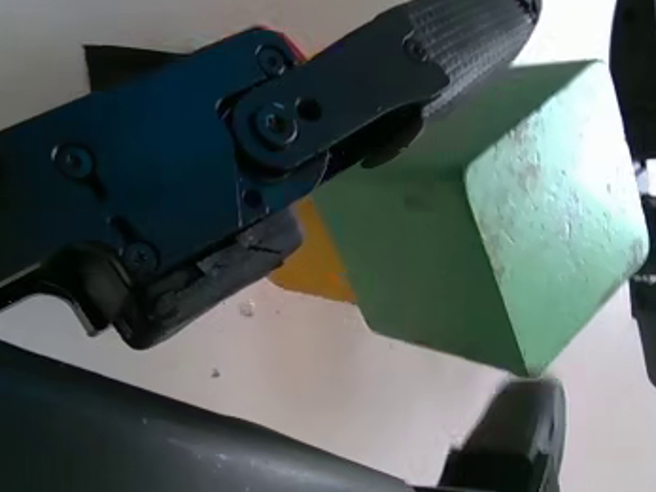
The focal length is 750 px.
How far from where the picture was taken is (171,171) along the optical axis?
86mm

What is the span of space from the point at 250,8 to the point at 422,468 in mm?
208

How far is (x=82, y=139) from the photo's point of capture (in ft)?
0.269

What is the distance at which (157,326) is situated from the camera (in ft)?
0.294

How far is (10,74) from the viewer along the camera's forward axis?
219 mm

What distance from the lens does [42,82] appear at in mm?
224

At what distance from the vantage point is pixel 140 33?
24.0 centimetres

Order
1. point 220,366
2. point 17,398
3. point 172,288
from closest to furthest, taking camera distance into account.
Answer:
1. point 17,398
2. point 172,288
3. point 220,366

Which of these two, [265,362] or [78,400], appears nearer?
[78,400]

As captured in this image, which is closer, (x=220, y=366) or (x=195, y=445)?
(x=195, y=445)

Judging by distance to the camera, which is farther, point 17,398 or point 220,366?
point 220,366

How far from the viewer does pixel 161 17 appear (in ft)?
0.799

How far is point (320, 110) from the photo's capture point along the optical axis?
96 millimetres

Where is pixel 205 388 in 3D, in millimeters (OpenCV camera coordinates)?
(-44, 51, 265)

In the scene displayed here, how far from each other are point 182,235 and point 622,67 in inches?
9.16

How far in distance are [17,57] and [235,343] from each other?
4.56 inches

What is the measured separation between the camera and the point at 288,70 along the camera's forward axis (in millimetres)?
96

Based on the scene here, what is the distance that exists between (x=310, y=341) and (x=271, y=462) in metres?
0.217

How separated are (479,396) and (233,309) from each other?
143 millimetres

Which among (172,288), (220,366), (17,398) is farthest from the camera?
(220,366)

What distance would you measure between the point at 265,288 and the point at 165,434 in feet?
0.690

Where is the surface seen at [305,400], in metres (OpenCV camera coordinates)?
(-0.009, 0.061, 0.291)

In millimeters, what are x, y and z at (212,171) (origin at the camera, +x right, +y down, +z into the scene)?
(-13, -9, 89)
